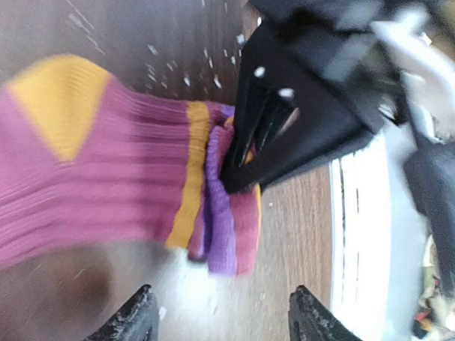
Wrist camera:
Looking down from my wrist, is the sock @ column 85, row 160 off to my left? Yes.
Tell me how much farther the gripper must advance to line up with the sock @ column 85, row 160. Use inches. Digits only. 1.4
